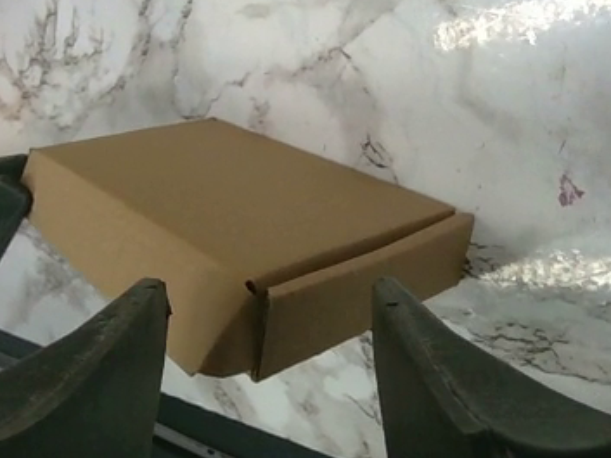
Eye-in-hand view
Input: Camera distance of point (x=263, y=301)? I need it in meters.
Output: 0.157 meters
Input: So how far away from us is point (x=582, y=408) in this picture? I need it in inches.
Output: 3.1 inches
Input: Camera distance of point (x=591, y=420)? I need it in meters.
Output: 0.072 meters
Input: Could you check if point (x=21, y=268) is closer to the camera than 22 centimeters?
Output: nope
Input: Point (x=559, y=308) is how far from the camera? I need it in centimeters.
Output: 19.3 centimeters
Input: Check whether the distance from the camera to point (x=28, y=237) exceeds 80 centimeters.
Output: nope
